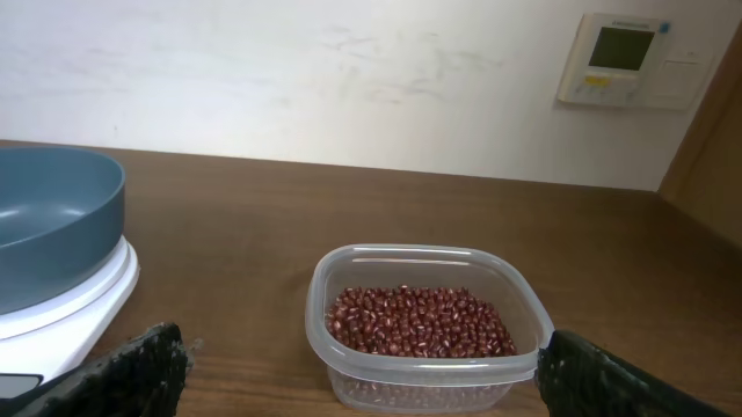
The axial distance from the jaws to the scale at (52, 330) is 12.9 centimeters.
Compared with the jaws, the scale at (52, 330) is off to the left.
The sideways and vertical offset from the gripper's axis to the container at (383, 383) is 0.9 centimeters to the right and 12.4 centimeters down.
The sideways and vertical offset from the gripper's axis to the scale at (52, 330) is 22.2 centimeters to the left and 11.6 centimeters down.
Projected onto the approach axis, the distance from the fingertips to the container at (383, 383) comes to 9.4 centimeters.
